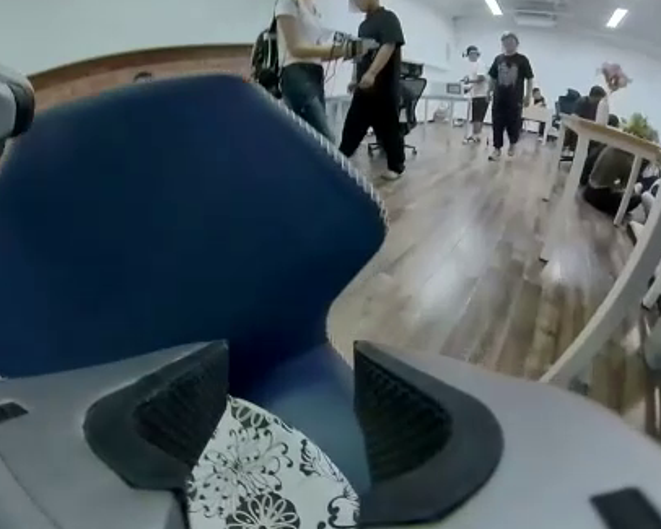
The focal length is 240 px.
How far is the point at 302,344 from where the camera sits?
365 mm

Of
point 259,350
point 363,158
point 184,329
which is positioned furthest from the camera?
point 363,158

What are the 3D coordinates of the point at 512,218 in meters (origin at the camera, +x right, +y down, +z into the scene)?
(1.350, -0.288, 1.647)

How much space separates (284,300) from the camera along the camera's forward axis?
0.967 ft

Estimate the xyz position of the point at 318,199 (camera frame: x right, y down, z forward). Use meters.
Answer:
(-0.012, -0.068, 0.251)

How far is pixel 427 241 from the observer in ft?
4.74

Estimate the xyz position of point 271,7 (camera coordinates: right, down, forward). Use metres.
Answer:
(-0.526, -2.777, 1.754)

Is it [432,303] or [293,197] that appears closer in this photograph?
[293,197]

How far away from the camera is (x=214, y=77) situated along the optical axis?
0.19m

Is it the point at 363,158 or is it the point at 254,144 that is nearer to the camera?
the point at 254,144

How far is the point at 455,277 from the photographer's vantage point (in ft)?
3.92

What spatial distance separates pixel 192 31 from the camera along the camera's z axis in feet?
4.74

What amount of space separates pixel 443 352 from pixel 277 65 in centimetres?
153.9

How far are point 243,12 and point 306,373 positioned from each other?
3098 mm

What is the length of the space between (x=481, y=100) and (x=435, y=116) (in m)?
2.87

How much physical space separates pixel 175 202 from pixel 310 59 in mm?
1270

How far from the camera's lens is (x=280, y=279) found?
276 mm

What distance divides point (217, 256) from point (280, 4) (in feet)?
4.67

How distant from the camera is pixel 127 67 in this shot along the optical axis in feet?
4.16

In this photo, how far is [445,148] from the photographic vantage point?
3384 millimetres

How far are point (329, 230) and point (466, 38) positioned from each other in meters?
6.97

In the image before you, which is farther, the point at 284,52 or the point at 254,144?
the point at 284,52

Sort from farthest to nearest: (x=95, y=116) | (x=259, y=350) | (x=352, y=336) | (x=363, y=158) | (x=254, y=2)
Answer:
1. (x=363, y=158)
2. (x=254, y=2)
3. (x=352, y=336)
4. (x=259, y=350)
5. (x=95, y=116)
